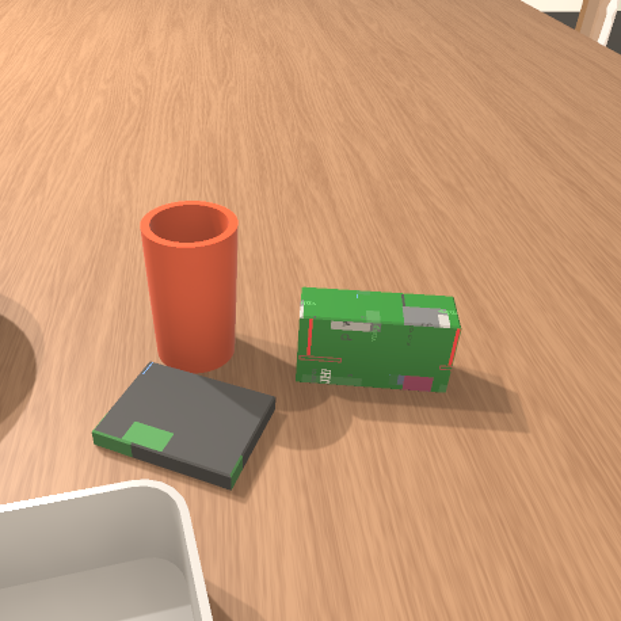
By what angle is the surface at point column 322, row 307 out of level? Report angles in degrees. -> 0
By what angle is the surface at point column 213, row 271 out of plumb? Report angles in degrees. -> 2
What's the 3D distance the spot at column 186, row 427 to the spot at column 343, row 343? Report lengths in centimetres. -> 8
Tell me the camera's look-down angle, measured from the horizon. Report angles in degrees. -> 36
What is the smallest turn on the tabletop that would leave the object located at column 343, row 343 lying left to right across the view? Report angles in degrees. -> 2
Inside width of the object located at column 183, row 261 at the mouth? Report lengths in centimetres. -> 3
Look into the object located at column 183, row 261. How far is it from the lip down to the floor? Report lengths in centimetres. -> 7
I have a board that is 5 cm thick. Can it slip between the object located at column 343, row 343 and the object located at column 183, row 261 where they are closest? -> No
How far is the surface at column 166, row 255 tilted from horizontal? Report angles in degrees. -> 89
